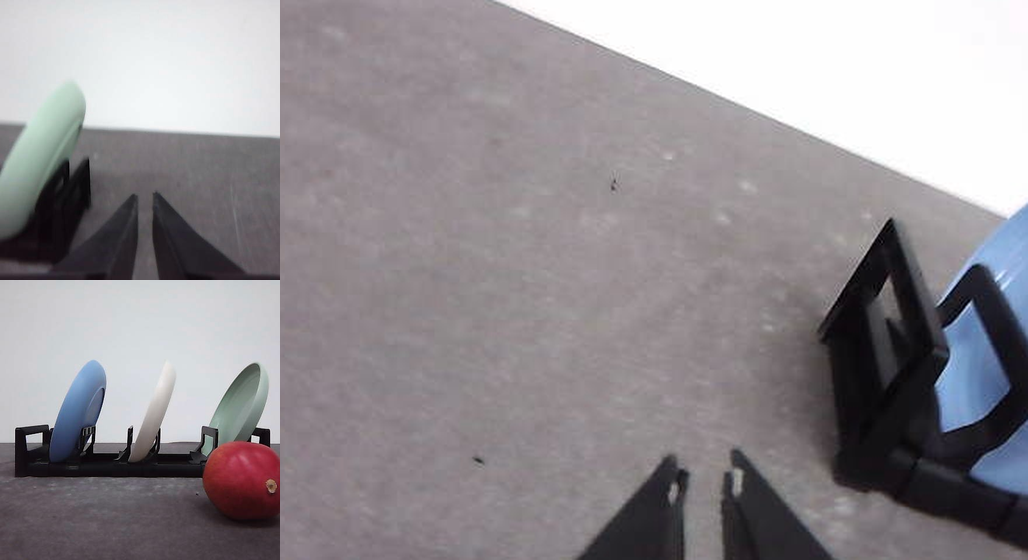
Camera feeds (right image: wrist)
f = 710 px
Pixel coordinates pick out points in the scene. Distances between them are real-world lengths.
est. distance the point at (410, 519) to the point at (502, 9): 0.568 m
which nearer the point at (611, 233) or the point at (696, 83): the point at (611, 233)
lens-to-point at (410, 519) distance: 0.226 m
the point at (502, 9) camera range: 0.687 m
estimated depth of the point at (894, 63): 0.683 m
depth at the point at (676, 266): 0.414 m
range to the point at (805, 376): 0.367 m
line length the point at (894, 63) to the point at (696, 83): 0.194 m
